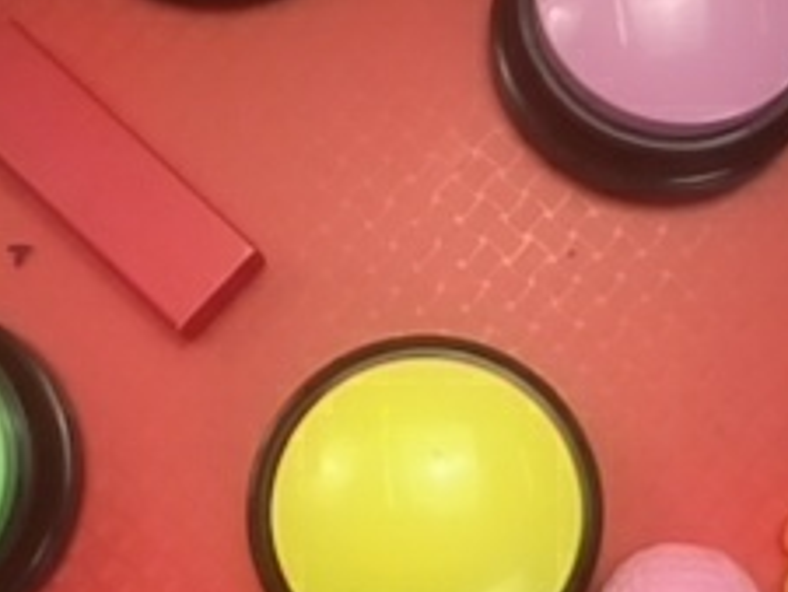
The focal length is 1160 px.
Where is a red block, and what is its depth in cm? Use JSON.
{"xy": [92, 180], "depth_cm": 29.9}
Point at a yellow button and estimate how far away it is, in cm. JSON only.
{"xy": [425, 513], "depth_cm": 26.7}
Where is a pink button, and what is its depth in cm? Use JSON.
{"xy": [674, 8], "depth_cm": 27.8}
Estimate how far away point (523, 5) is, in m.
0.289
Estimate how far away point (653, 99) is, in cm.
27.9
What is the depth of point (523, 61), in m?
0.293
